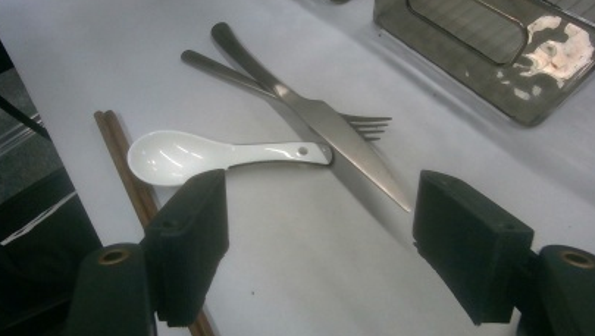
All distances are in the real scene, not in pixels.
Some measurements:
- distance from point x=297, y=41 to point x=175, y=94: 4 inches
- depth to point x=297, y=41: 11 inches
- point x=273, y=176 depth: 9 inches
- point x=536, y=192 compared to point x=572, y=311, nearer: point x=572, y=311
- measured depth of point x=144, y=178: 8 inches
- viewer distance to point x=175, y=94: 10 inches
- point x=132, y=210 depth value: 8 inches
